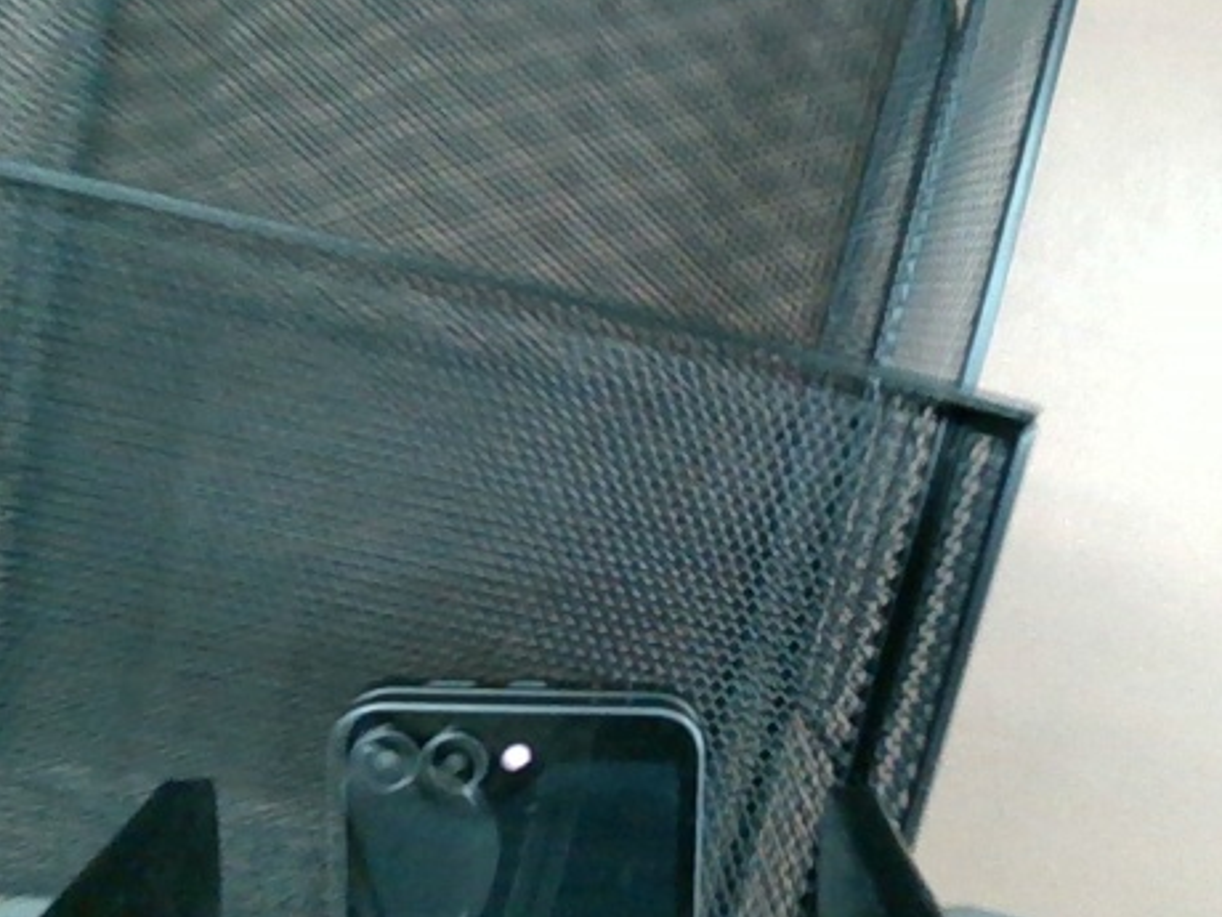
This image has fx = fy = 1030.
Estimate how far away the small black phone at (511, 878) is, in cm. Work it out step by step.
Actual size ≈ 6.9 cm
Endpoints: (344, 878), (694, 878)
Apparent size = 694 - 344 = 350 px
Distance = focal length * actual size / apparent size = 1030 * 6.9 / 350 = 20.3 cm
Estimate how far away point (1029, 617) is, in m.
0.348
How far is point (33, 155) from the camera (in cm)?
29.7
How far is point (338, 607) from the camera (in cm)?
33.4
